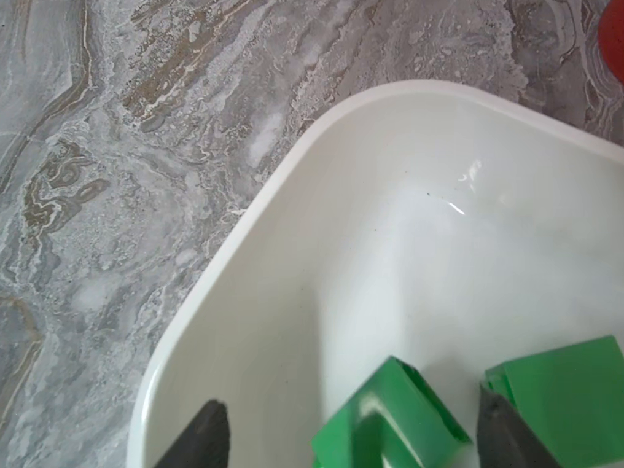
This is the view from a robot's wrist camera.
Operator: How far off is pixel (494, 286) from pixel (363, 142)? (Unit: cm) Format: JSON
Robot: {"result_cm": 8.2}
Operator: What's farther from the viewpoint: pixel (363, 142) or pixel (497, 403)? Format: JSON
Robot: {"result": "pixel (363, 142)"}
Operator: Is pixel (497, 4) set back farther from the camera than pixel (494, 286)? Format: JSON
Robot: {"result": true}
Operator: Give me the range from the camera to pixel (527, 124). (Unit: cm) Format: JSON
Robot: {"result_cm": 12.8}
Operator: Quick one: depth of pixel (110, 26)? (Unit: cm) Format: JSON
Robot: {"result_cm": 27.9}
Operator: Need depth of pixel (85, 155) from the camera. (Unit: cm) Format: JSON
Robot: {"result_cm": 24.7}
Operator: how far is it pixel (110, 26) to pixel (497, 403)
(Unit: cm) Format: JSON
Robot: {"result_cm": 30.7}
